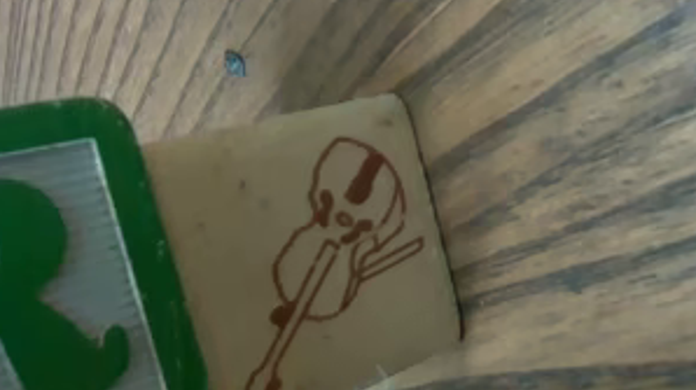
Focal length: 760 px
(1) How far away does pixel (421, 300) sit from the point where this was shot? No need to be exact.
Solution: About 8 cm.
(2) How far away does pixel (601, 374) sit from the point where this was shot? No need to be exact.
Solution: About 7 cm.
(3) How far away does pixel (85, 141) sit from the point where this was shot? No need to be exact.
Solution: About 7 cm.
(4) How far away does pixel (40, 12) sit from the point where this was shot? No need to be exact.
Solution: About 18 cm.
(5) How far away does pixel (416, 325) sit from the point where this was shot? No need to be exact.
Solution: About 8 cm.
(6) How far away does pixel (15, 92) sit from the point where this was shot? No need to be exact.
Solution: About 22 cm.
